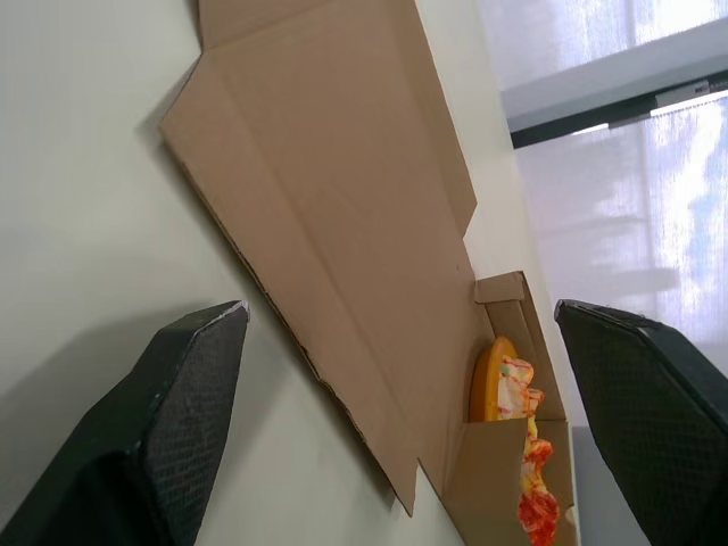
Input: Point to the lid, then give the depth in mm.
Output: (329, 226), 155 mm
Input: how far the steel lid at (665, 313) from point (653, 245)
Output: I can't answer that: there isn't a steel lid in the photo.
Input: Compute the depth of point (48, 327) in camera coordinates.
Output: 75 mm
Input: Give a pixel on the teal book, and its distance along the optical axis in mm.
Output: I can't see the teal book here.
